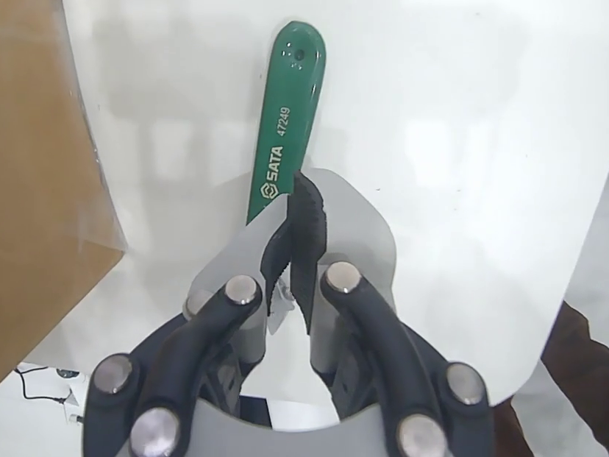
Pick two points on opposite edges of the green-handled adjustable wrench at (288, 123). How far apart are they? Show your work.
Actual size ≈ 2.0 cm
Opposite edges: (260, 119), (311, 128)
Size in pixels = sqrt((311 - 260)^2 + (128 - 119)^2) = 52 px
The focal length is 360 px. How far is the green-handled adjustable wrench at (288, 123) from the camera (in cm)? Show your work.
Distance from the camera = focal length * actual size / size in pixels = 360 * 2.0 / 52 = 13.8 cm
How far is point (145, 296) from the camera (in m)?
0.199
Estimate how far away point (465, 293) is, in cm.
17.1
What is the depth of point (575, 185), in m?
0.143
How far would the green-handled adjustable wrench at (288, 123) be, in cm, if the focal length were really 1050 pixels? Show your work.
Distance from the camera = focal length * actual size / size in pixels = 1050 * 2.0 / 52 = 40.4 cm
